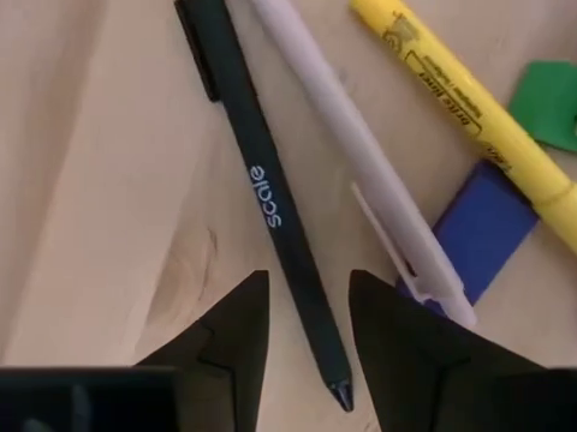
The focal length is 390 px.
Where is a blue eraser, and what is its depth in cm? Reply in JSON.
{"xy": [486, 223], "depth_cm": 10.7}
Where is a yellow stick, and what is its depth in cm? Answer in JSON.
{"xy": [573, 215], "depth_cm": 9.6}
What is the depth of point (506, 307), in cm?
11.5
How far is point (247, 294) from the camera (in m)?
0.086
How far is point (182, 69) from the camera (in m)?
0.110
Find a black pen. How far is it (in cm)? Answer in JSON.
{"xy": [202, 17], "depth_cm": 10.4}
